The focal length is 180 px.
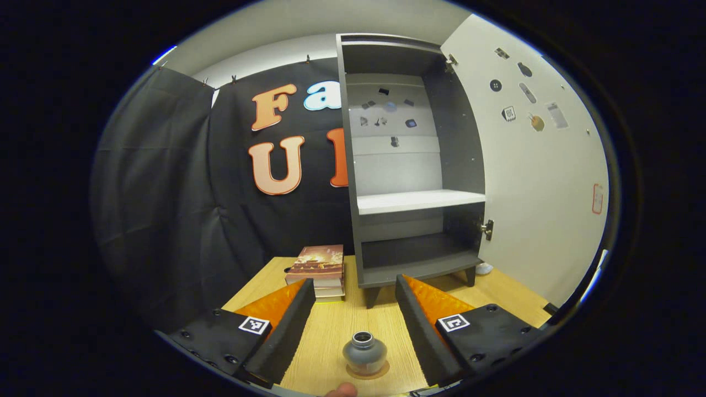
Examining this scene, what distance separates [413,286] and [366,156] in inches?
22.61

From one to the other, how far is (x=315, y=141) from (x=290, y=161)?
165mm

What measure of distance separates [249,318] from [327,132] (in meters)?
0.860

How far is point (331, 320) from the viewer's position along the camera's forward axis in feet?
1.242

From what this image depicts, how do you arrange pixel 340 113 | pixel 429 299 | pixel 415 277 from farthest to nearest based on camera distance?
pixel 340 113, pixel 415 277, pixel 429 299

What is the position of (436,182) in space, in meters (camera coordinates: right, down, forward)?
(0.313, -0.087, 0.651)

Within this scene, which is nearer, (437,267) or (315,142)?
(437,267)

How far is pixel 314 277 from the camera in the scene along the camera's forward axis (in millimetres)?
447

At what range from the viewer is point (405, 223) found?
637 millimetres

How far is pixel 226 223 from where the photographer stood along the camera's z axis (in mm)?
772

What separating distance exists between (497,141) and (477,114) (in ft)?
0.361

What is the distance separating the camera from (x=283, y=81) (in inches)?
29.45

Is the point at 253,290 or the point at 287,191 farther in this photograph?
the point at 287,191

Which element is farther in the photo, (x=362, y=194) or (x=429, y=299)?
(x=362, y=194)

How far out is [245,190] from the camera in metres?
0.834

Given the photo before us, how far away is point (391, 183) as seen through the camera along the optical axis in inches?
25.53

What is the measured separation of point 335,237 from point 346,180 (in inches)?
12.50

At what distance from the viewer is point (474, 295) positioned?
1.199 ft

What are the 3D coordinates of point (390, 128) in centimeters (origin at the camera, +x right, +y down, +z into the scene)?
(12.9, -31.8, 62.4)

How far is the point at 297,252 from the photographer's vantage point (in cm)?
86.8

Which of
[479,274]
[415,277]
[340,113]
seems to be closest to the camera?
[415,277]

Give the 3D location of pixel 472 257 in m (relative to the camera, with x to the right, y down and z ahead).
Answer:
(0.329, 0.179, 0.404)

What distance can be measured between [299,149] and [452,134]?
671 mm
